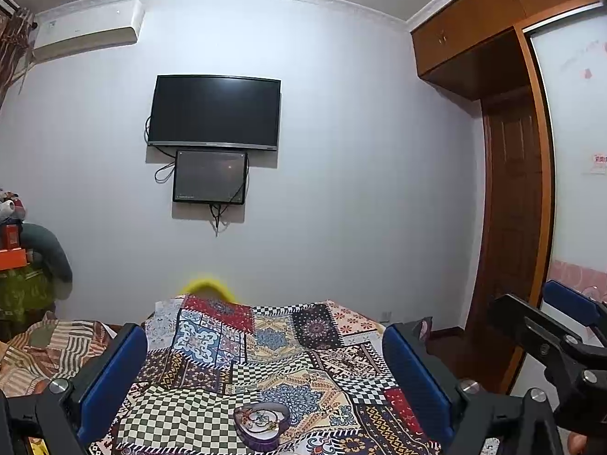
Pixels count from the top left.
Prompt: At the same distance, could all of the purple heart-shaped jewelry box at 262,423 be captured in a frame sized to just contain the small screen at 210,177?
(A) no
(B) yes
Response: (B) yes

Prompt: If a slot were cut just big enough for the purple heart-shaped jewelry box at 262,423 to pass through lying flat, could the small screen at 210,177 also pass through it?
(A) yes
(B) no
Response: (B) no

